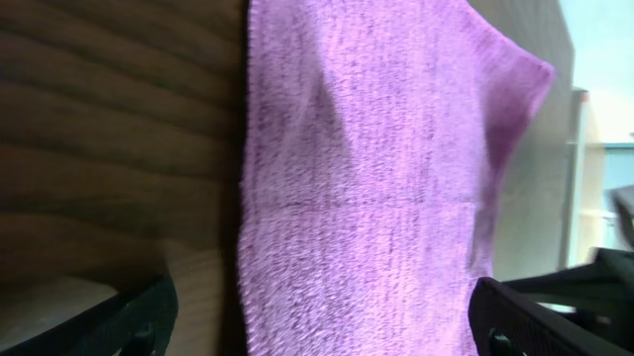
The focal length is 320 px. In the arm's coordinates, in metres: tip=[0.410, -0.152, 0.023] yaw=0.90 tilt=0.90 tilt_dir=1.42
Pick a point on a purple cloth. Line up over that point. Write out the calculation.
Purple cloth: at (397, 93)
Spot straight below the gripper: (246, 265)
Offset right in the image ≈ 0.100 m
Offset up in the image ≈ 0.078 m
Image right, in the arm's axes = (cos(yaw), sin(yaw)) = (cos(0.90), sin(0.90)) = (0.622, 0.783)
Image up, in the arm's axes = (-sin(yaw), cos(yaw)) = (-0.783, 0.622)
Move = offset right × image right + offset up × image up = 0.100 × (0.622, 0.783) + 0.078 × (-0.783, 0.622) = (0.001, 0.127) m
Goal = tip + move = (0.410, -0.152) + (0.001, 0.127) = (0.411, -0.025) m
Length of the move = √(0.001² + 0.127²) = 0.127 m
Lined up already (within 0.02 m)? 0.127 ≥ 0.02, so no
